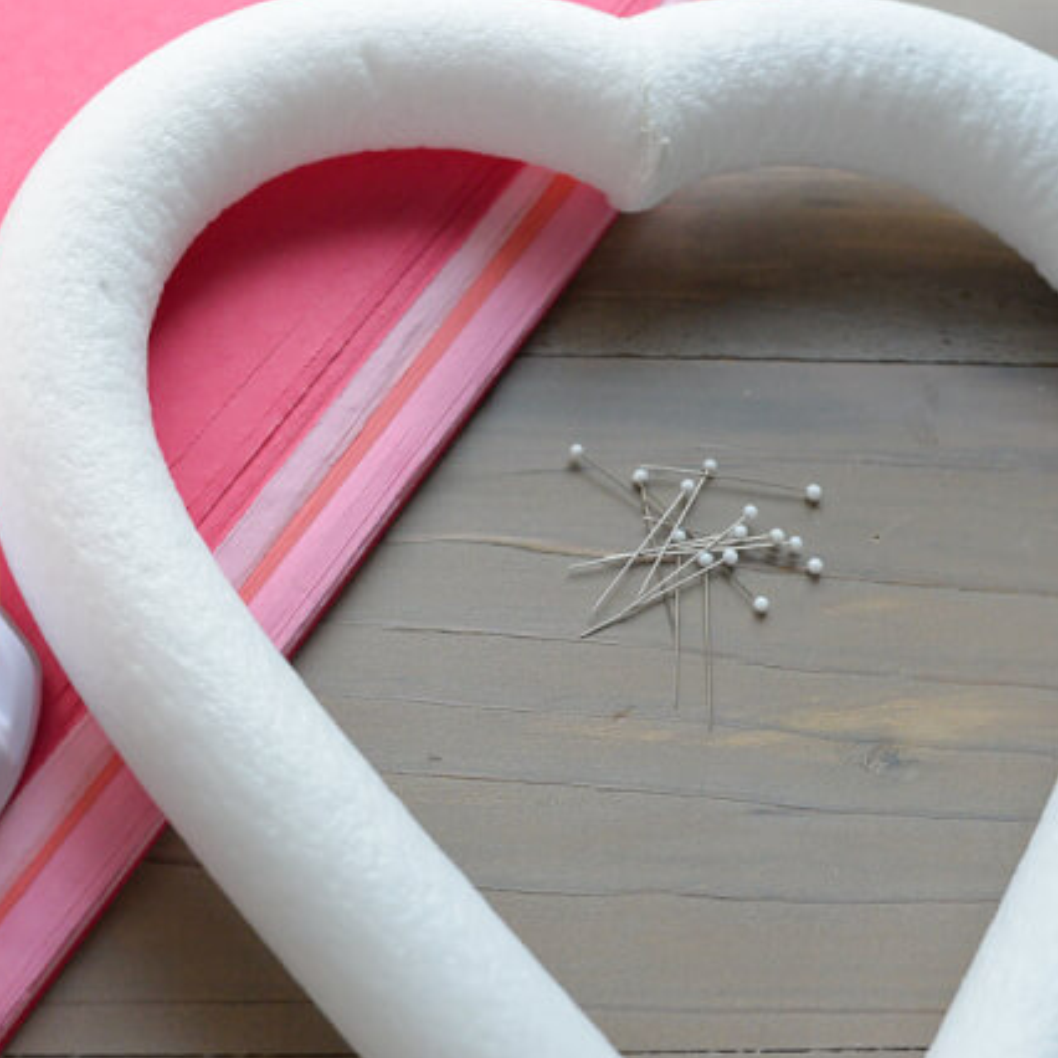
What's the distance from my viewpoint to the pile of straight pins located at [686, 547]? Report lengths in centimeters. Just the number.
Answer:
39.2
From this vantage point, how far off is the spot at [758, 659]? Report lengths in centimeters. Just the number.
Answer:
38.7
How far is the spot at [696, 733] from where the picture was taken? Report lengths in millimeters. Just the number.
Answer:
382
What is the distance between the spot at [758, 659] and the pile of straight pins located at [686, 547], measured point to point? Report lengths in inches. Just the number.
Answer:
0.9
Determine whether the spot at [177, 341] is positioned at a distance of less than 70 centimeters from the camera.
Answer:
Yes.
